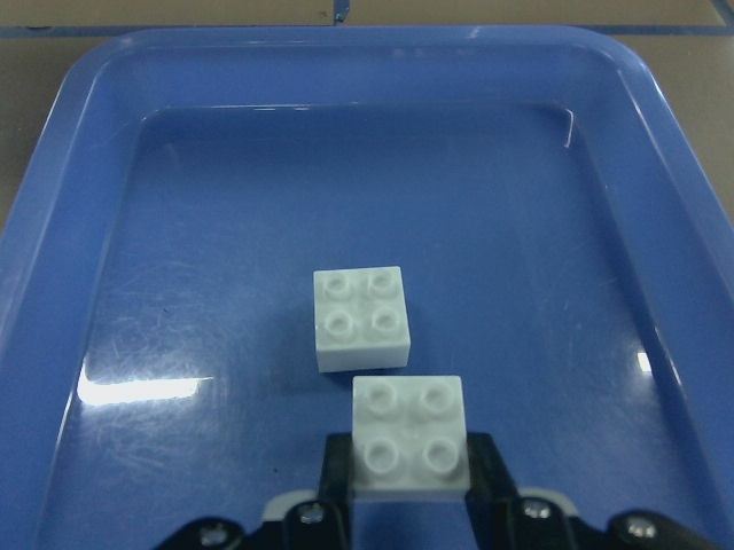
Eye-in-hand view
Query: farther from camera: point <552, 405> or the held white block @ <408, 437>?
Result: Point <552, 405>.
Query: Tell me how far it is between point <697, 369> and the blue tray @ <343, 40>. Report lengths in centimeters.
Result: 20.5 cm.
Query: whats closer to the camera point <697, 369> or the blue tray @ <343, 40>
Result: Point <697, 369>.
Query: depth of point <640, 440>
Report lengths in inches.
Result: 7.2 in.
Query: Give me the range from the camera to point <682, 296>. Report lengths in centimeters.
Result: 19.7 cm.
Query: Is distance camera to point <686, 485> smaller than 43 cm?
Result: Yes.
